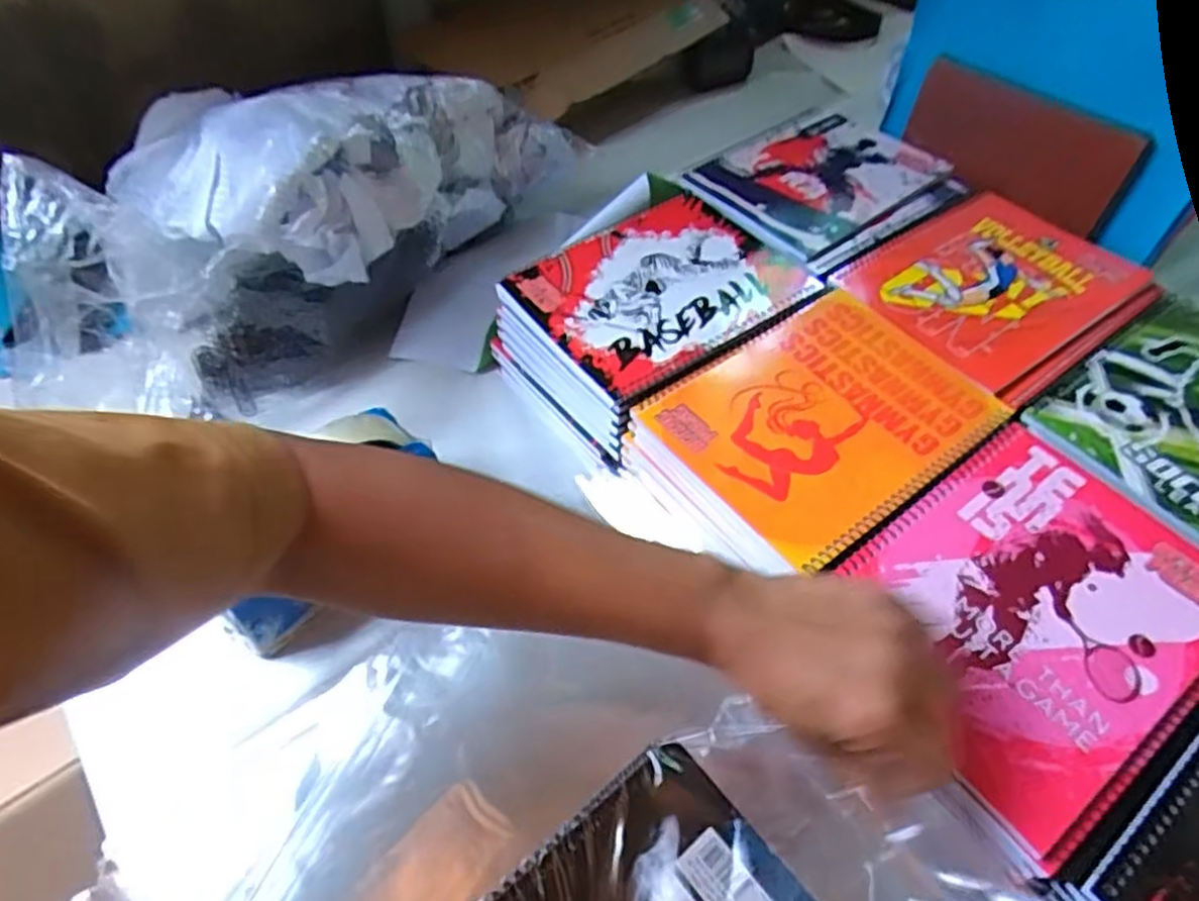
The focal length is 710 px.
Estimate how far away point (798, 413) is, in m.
0.45
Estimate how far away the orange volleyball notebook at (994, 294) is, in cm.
53.5
